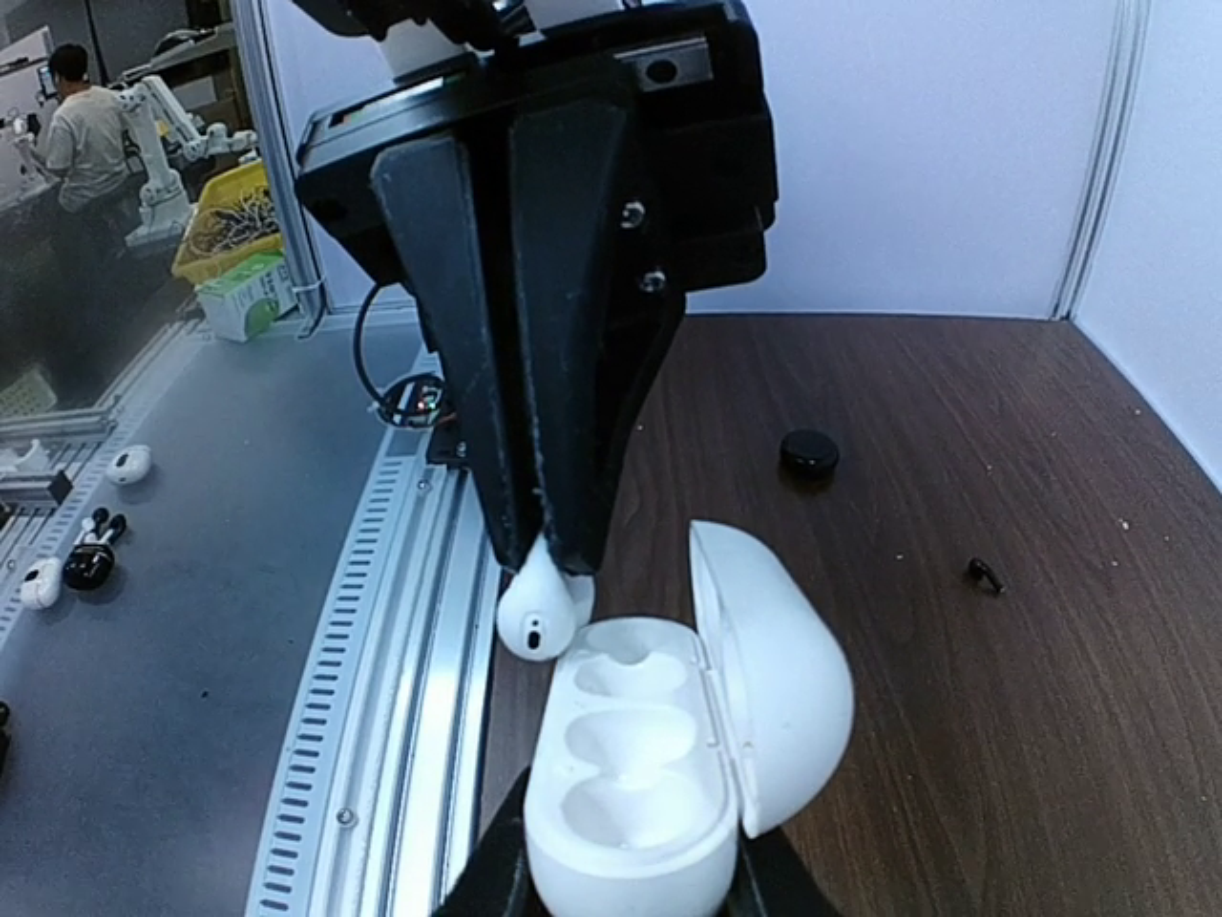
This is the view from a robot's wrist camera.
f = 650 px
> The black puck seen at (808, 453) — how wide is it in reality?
Somewhere near 1.9 inches.
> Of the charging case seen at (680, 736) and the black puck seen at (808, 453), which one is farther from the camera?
The more distant is the black puck.
